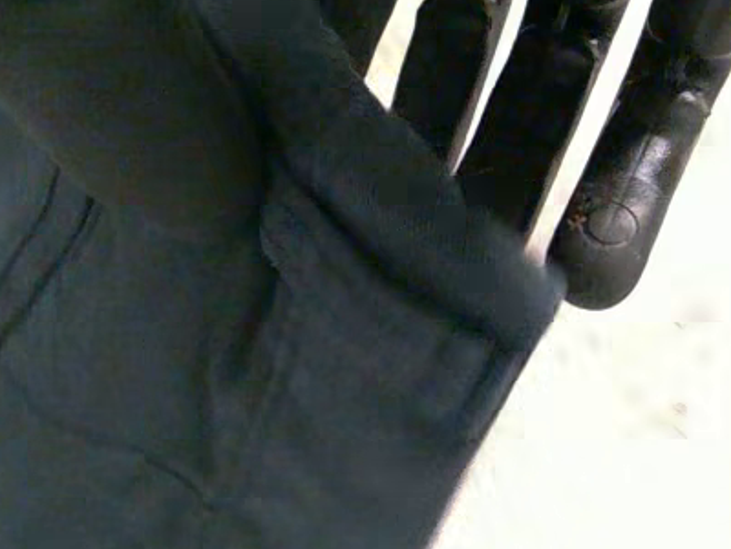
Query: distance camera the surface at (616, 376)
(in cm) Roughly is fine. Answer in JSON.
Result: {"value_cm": 61}
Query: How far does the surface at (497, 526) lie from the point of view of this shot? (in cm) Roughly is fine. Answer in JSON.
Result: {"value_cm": 62}
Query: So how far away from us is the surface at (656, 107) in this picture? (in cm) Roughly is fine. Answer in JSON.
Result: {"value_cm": 51}
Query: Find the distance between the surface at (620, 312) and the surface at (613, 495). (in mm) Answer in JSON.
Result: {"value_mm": 153}
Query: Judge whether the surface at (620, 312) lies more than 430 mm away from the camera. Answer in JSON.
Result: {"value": true}
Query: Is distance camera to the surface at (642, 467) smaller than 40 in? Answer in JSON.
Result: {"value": true}
